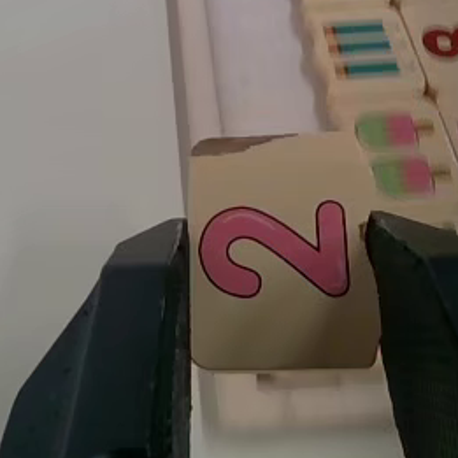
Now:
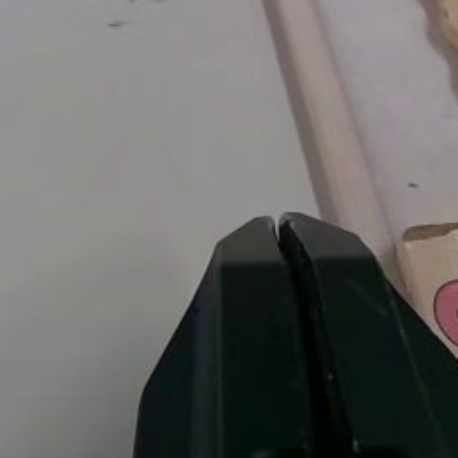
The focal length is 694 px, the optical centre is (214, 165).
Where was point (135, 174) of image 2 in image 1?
[47, 61]
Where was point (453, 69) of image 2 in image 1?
[294, 7]
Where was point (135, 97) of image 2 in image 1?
[56, 11]
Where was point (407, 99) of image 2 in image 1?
[255, 24]
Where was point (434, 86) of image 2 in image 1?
[276, 17]
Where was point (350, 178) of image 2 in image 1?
[201, 72]
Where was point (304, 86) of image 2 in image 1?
[181, 11]
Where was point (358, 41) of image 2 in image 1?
out of view
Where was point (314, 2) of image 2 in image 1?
out of view
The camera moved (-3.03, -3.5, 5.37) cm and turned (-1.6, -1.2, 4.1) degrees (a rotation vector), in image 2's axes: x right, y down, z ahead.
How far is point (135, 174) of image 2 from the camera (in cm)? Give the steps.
Match in image 1: (47, 61)
Lens distortion: small
Without the rotation = (47, 61) rotated by (1.6, 1.2, -4.1) degrees = (54, 53)
Parallax in y = 53 − 174 = -121 px
Pixels from centre = 53 − 165 = -112 px
Depth = (focal length × move down − pixels from centre × move ahead) ÷ parallax = (694 × (-3.5) − (-112) × 5.37) ÷ (-121) = (-2429 − (-601.44)) ÷ (-121) = -1827.56 ÷ (-121) = 15.1 cm
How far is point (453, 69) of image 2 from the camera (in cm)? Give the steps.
Match in image 1: (294, 7)
Lens distortion: small
Without the rotation = (294, 7) rotated by (1.6, 1.2, -4.1) degrees = (297, -20)
Parallax in x = 297 − 453 = -156 px
Pixels from centre = 297 − 214 = 83 px
Depth = (focal length × move right − pixels from centre × move ahead) ÷ parallax = (694 × (-3.03) − 83 × 5.37) ÷ (-156) = (-2102.82 − 445.71) ÷ (-156) = -2548.53 ÷ (-156) = 16.3 cm
